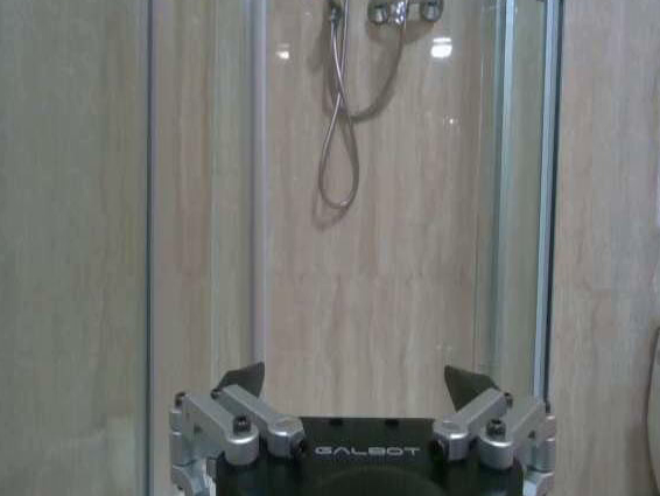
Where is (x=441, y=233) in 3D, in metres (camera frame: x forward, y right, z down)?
(1.067, 0.316, -0.030)

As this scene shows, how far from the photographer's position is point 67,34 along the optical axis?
0.654 m

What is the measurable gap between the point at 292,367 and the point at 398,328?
32.7cm

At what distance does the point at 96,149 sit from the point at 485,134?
0.937m

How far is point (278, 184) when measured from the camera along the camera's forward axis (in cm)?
115.2

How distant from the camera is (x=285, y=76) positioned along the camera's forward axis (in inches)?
45.35

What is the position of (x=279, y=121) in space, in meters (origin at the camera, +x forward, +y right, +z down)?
(1.154, -0.151, -0.286)

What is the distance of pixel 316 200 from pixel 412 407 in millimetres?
528

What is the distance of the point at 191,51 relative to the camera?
1.070 meters

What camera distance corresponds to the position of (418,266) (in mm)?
1077

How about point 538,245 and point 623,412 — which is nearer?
point 538,245

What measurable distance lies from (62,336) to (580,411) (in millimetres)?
1198

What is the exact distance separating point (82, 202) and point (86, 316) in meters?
0.152

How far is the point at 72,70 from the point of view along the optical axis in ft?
2.185

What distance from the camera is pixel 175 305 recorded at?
3.359ft

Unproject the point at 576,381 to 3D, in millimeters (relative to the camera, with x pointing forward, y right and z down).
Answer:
(1006, 666, 269)

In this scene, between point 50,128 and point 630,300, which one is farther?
point 630,300

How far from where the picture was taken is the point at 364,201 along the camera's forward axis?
43.53 inches

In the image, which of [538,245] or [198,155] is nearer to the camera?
[538,245]

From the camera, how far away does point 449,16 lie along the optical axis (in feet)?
3.518

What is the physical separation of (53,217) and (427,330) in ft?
2.888
